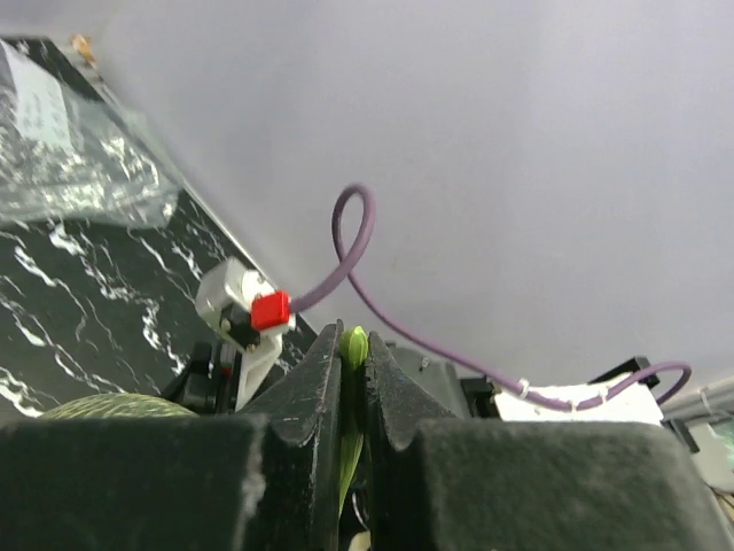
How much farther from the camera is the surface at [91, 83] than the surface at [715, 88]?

From the camera, the surface at [91, 83] is more distant than the surface at [715, 88] by 19.1 centimeters.

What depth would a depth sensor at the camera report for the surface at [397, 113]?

The image puts the surface at [397, 113] at a depth of 64.2 centimeters.

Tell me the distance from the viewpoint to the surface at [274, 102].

The distance between the lens and the surface at [274, 102] is 69.1 centimeters.

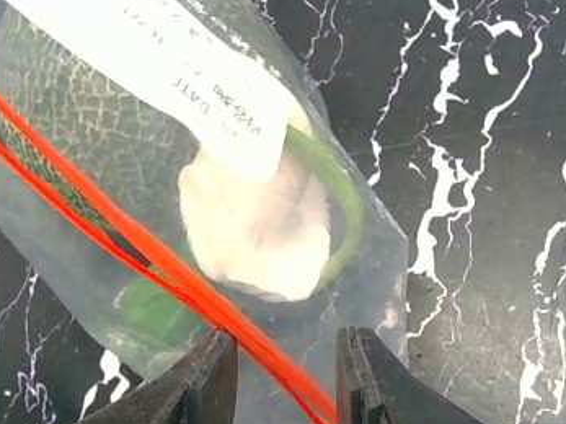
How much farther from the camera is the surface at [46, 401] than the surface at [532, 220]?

From the camera, the surface at [46, 401] is more distant than the surface at [532, 220] by 4.3 centimeters.

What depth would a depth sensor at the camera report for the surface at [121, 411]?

The image puts the surface at [121, 411] at a depth of 9.5 centimeters.

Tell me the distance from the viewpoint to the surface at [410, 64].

The distance between the lens and the surface at [410, 64] is 32.5 centimeters.

